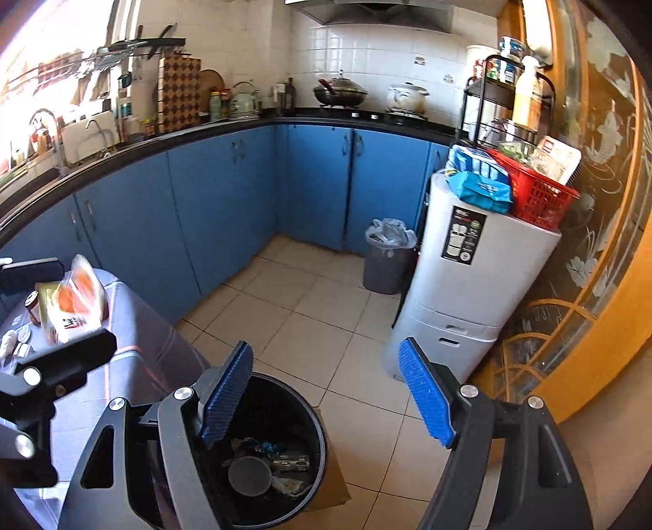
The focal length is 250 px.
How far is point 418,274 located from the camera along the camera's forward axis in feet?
2.163

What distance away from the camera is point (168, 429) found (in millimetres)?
53

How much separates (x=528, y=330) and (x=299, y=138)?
1.308 meters

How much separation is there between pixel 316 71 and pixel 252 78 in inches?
17.65

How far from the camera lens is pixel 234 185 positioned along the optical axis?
1061 mm

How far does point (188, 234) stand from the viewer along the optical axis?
2.977ft

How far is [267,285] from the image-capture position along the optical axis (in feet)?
4.136

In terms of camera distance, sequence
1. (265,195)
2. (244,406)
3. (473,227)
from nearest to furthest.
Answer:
(244,406), (473,227), (265,195)

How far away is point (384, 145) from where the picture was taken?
104.7 cm

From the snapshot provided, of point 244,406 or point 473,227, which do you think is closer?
point 244,406

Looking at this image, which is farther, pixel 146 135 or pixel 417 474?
pixel 146 135

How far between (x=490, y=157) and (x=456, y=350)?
570 mm

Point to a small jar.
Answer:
(32, 308)

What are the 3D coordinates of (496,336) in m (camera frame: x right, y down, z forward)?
(0.517, 0.177, 0.614)

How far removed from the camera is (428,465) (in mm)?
590

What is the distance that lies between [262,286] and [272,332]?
30.2 centimetres

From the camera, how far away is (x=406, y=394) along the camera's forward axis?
2.680 ft

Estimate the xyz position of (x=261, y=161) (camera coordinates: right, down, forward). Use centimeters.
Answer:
(-33.4, -60.3, 117.8)
